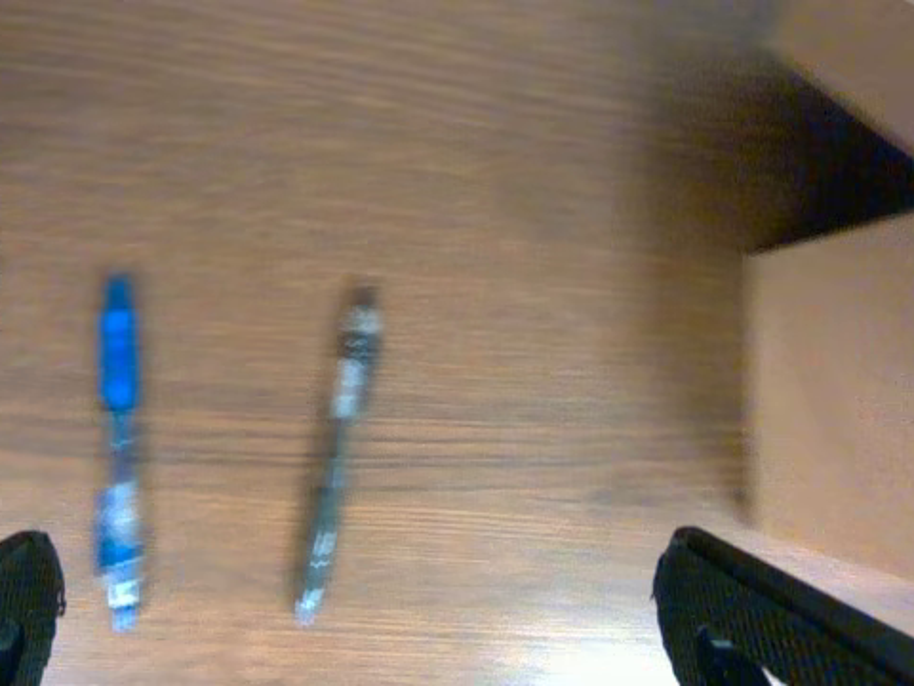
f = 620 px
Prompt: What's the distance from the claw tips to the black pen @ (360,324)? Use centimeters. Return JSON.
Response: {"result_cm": 17.9}

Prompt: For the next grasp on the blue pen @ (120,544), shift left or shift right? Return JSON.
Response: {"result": "left"}

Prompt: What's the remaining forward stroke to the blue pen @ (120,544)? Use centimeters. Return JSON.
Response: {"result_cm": 11.8}

